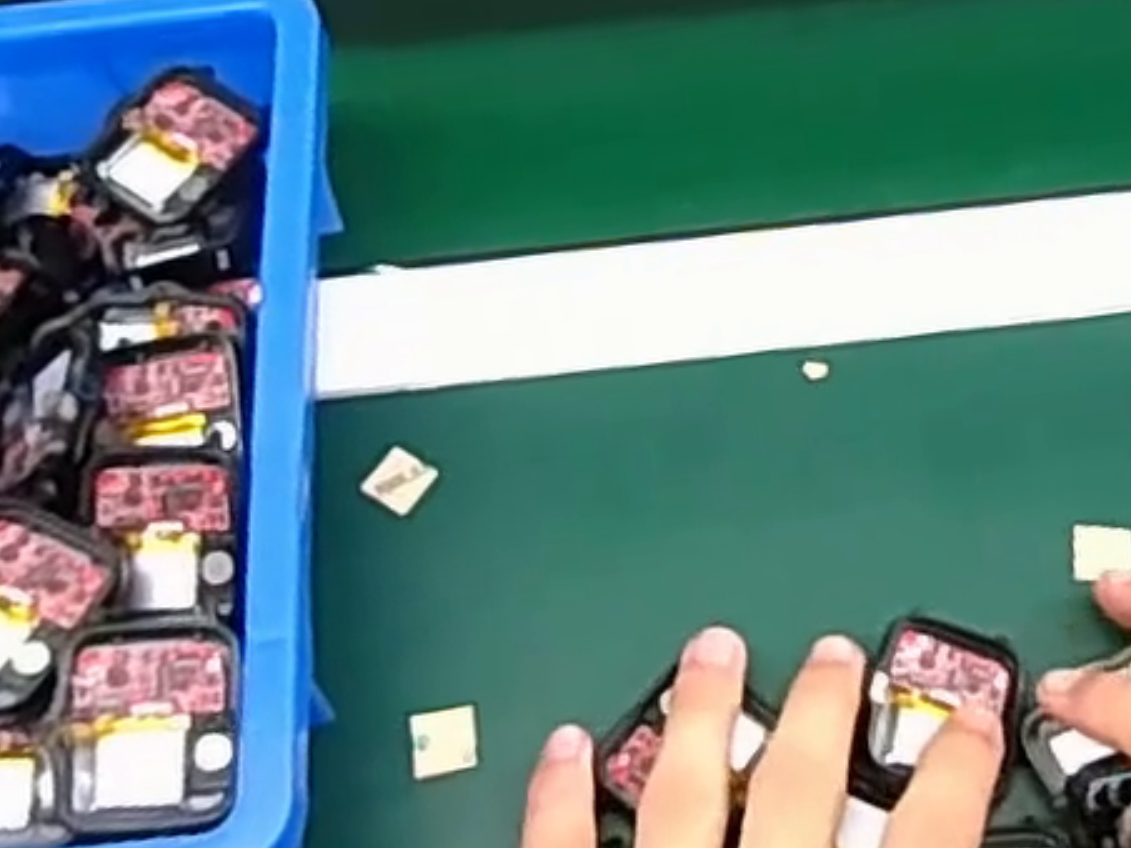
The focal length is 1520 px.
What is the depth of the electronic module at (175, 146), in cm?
41.1
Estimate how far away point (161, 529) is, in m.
0.340
